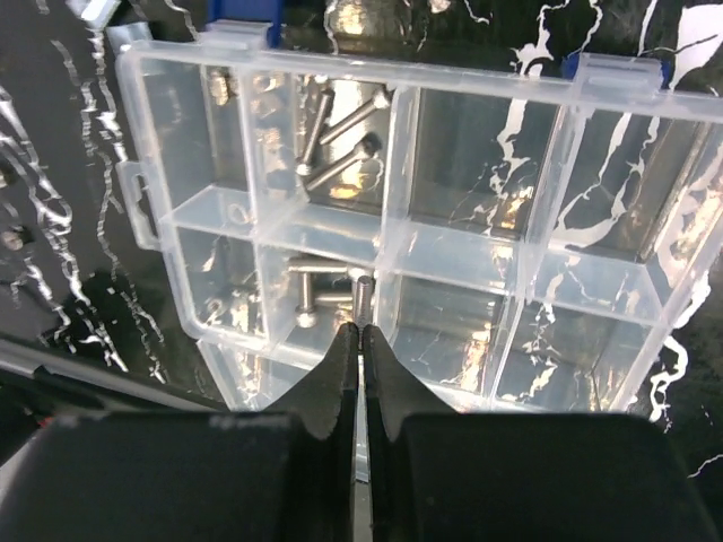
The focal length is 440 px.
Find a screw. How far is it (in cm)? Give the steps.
Location: (380, 101)
Edge pixels: (321, 135), (393, 92)
Span in the image = √((393 − 321)² + (135 − 92)²) = 84 px
True span ≈ 3.5 cm
Depth = focal length × true span ÷ span in the image = 440 × 3.5 ÷ 84 = 18.3 cm
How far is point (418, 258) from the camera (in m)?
0.17
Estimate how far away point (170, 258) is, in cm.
20.0
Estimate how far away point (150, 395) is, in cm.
34.6
